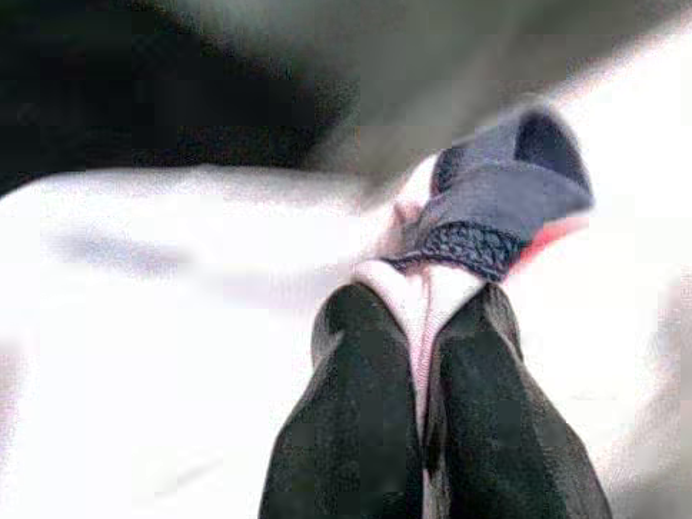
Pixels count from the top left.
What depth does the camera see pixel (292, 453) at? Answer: Roughly 62 mm
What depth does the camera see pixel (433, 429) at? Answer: Roughly 68 mm
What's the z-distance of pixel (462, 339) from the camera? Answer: Roughly 71 mm
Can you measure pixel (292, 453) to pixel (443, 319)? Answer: Roughly 27 mm
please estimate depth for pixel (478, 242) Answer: Roughly 85 mm
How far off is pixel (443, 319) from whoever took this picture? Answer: Roughly 76 mm
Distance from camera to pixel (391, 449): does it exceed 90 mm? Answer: No
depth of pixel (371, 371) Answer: Roughly 67 mm
